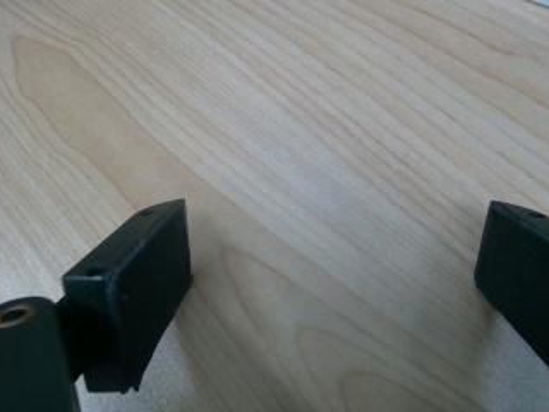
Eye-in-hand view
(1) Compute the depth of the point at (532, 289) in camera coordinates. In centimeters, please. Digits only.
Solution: 6.9
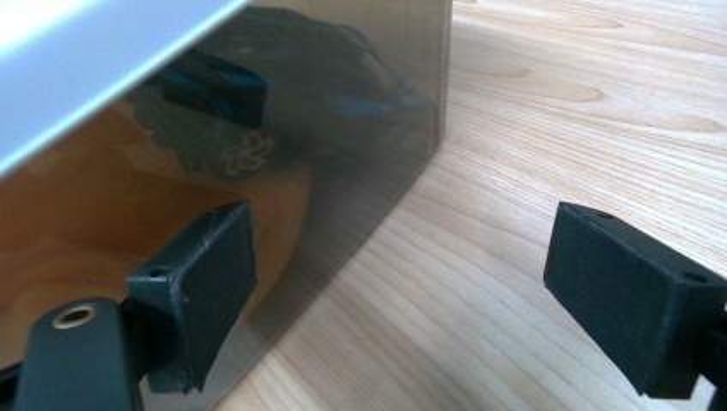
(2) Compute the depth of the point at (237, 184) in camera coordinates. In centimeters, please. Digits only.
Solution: 9.3
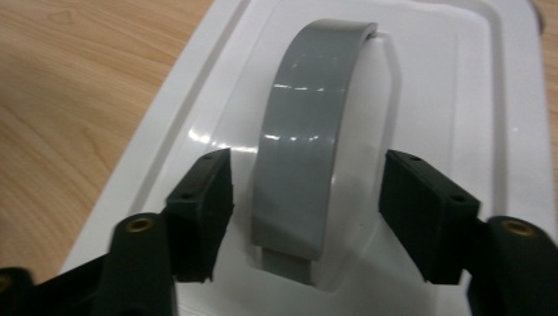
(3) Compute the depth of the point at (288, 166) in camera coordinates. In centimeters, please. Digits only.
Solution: 8.7
